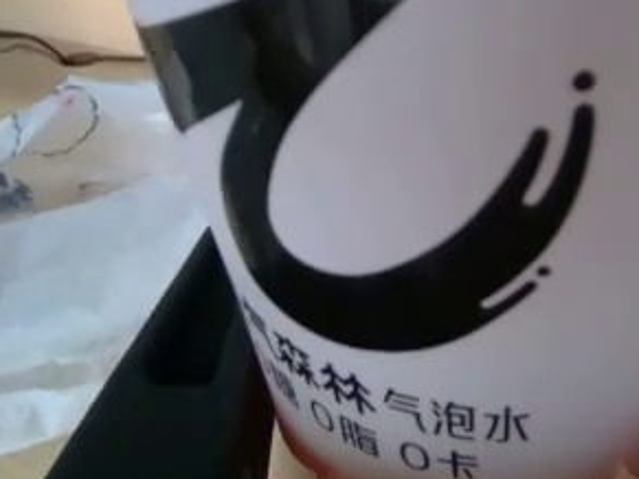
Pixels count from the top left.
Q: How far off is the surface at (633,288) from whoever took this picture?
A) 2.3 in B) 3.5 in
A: A
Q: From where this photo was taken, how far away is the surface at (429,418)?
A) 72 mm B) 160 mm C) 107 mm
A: A
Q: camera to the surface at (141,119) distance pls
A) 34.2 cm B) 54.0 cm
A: B
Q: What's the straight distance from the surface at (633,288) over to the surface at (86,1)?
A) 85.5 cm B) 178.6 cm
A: A
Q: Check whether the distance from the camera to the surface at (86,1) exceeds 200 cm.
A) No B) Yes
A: A
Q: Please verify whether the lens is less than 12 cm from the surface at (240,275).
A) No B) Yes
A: B
